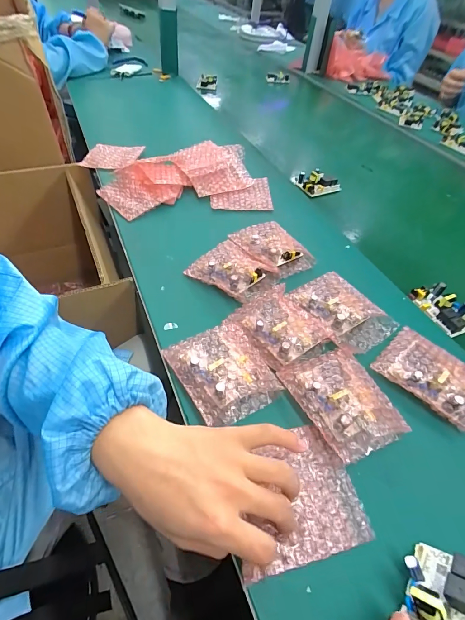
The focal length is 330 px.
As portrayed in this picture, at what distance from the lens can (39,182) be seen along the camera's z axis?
2.269ft

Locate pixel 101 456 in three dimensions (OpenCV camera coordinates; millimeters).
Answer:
(-99, 111, 246)

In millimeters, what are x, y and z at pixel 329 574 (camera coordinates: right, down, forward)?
(77, 212, 261)

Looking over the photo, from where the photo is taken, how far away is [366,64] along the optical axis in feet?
4.366

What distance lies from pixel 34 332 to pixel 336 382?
29.6 cm

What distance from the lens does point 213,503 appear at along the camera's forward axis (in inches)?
8.61

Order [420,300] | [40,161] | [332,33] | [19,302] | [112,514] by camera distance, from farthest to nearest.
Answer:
[332,33] → [112,514] → [40,161] → [420,300] → [19,302]

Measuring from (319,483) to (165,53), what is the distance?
1.283 m

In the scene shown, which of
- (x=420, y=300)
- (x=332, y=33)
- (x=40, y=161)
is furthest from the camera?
(x=332, y=33)

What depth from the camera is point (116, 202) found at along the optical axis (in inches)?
23.37

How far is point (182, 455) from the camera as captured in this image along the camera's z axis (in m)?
0.238

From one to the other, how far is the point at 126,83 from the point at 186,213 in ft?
2.709

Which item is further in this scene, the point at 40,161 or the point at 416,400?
the point at 40,161

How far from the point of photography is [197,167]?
632mm

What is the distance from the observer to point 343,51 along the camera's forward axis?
1284 millimetres

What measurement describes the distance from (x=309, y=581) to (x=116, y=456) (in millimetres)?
182

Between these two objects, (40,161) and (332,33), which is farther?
(332,33)

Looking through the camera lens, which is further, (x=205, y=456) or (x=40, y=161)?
(x=40, y=161)

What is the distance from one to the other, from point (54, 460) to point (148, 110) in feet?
3.950

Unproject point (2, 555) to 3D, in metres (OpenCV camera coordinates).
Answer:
(-0.249, 0.266, 0.353)

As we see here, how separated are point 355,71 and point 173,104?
2.565ft

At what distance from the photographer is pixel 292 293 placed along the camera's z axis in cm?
44.4

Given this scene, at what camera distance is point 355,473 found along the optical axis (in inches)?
12.22
